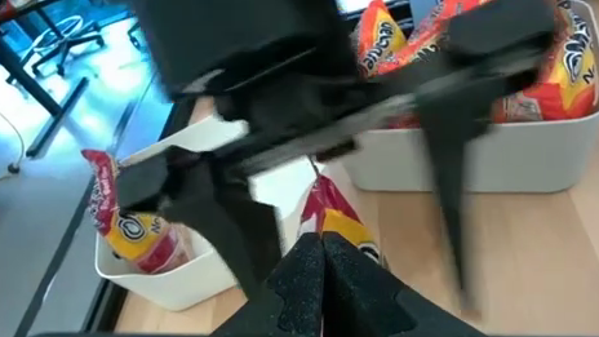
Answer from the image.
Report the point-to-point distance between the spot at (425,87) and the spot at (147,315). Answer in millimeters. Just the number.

324

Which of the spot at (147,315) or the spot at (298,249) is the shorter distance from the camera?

spot at (298,249)

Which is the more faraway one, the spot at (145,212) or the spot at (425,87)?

spot at (145,212)

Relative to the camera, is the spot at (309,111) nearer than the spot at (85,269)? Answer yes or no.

Yes

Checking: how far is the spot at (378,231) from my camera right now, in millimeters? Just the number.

347

